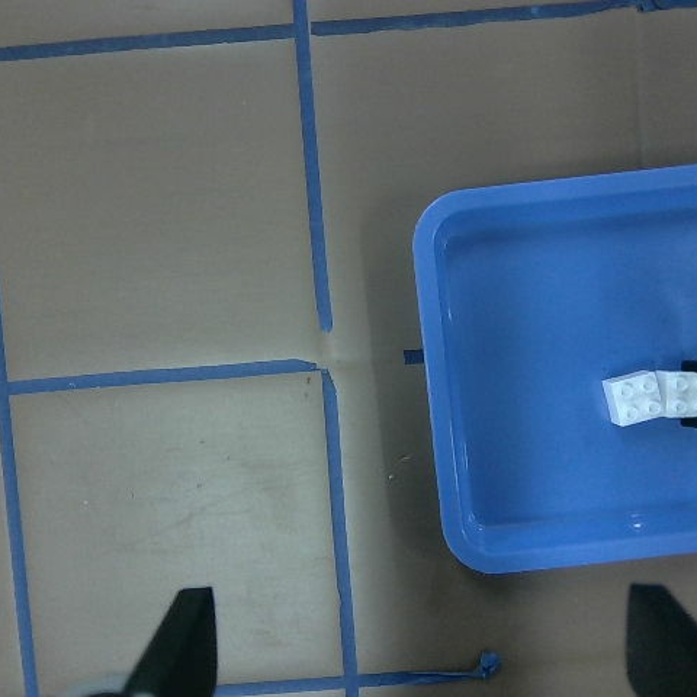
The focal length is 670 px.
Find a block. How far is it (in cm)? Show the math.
Pixel: (635, 400)
Edge pixels: (607, 404), (659, 392)
Span in pixels = √((659 − 607)² + (404 − 392)²) = 53 px
Physical span ≈ 3.7 cm
Depth = focal length × physical span ÷ span in pixels = 670 × 3.7 ÷ 53 = 46.8 cm
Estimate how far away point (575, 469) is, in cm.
49.5
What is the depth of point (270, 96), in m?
0.486
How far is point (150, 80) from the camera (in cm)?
48.6
